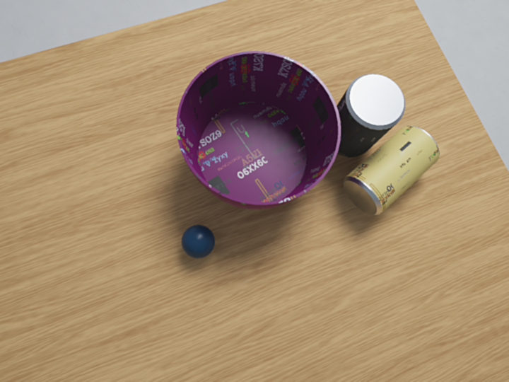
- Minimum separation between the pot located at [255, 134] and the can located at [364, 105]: 1.3 centimetres
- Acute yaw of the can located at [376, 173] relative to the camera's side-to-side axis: 41 deg
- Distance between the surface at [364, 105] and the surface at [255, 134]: 16.0 centimetres
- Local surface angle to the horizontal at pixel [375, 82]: 0 deg
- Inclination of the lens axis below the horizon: 75 deg
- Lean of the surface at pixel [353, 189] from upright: 0 deg
